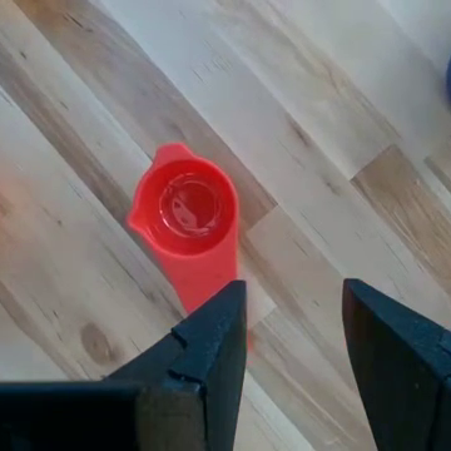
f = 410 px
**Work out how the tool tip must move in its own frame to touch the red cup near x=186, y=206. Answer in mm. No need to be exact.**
Move 60mm left, 23mm down and 153mm forward.

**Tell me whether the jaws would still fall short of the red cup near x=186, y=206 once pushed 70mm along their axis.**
yes

